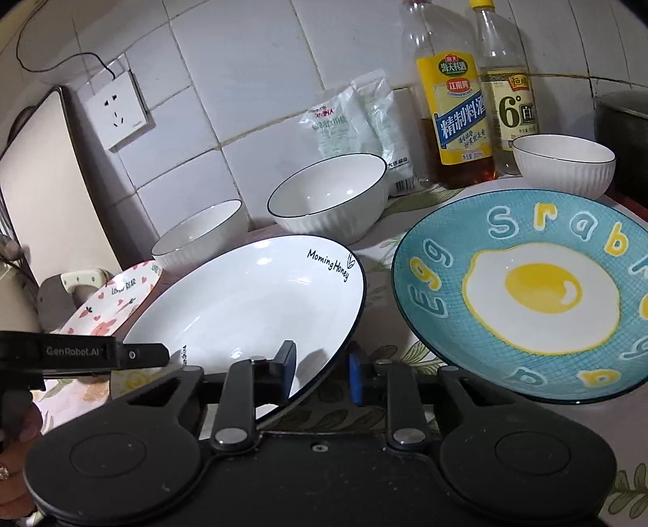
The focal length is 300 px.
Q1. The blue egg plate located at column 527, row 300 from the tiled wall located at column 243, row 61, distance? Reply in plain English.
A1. Approximately 381 mm.

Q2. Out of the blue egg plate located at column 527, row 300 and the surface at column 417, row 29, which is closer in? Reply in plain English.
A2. The blue egg plate located at column 527, row 300 is nearer.

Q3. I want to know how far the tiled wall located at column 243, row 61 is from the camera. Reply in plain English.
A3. 289 mm from the camera.

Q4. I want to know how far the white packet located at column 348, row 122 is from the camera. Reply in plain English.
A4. 308 mm or so.

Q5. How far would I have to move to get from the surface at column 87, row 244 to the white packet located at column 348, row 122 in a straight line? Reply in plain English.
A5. Straight line: 413 mm.

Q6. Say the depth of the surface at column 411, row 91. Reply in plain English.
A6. Roughly 311 mm.

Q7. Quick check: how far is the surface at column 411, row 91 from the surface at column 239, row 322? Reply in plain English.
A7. Just about 334 mm.

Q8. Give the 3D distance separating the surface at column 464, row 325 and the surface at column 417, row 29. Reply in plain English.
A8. 321 mm or so.

